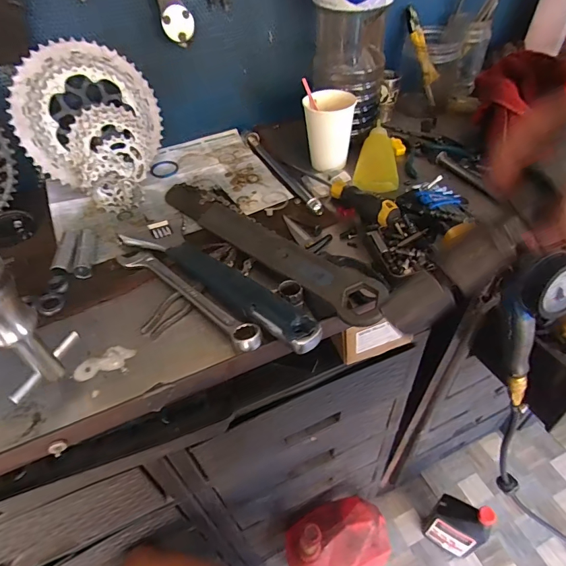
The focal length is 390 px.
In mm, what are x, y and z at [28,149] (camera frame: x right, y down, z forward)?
(-309, -162, 479)

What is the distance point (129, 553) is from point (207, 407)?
0.346m

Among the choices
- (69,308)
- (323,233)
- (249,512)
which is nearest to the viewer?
(69,308)

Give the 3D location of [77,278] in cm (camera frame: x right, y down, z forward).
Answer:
(-22.7, -0.5, 43.4)

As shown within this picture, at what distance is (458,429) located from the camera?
0.980m

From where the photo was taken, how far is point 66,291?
424mm

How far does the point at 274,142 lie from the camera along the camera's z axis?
0.681m

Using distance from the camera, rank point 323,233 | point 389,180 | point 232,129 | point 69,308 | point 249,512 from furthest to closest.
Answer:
point 249,512, point 232,129, point 389,180, point 323,233, point 69,308

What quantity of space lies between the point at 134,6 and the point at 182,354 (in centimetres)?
42.7

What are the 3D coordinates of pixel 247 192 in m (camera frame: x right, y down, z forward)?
(-0.049, -0.125, 0.545)

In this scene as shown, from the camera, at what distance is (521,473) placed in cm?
108.3

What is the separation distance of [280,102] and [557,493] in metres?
1.184

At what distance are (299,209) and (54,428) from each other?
1.144 ft

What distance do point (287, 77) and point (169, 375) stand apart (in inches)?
19.91

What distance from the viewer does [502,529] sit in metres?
0.993

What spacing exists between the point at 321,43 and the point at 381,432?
639 millimetres

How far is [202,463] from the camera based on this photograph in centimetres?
48.7

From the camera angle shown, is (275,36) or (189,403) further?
(275,36)

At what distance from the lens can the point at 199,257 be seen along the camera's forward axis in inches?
16.85

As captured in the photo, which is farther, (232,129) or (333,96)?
(232,129)

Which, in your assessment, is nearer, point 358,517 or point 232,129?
point 232,129

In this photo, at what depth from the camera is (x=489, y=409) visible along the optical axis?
100.2 cm

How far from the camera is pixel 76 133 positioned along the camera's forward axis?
493mm
